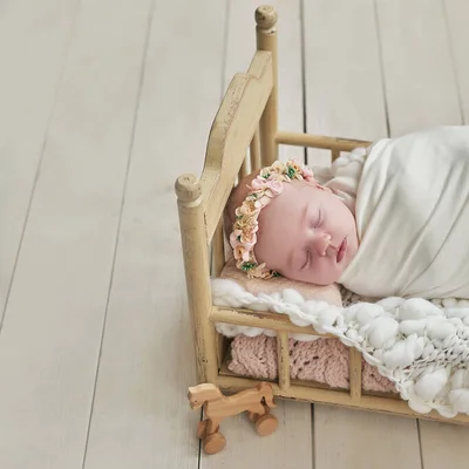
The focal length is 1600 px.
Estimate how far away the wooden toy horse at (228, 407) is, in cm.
160.6
